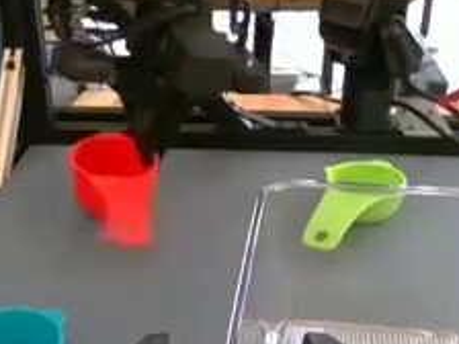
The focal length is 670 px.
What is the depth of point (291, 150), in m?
0.731
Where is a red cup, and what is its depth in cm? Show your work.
Location: (117, 185)
Endpoints: (74, 190), (154, 190)
Span in the image = 154 - 74 = 80 px
Real span ≈ 7.3 cm
Depth = focal length * real span / span in the image = 670 * 7.3 / 80 = 61.1 cm
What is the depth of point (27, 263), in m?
0.546
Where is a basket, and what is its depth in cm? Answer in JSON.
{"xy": [419, 342], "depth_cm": 43.4}
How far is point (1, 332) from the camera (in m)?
0.421
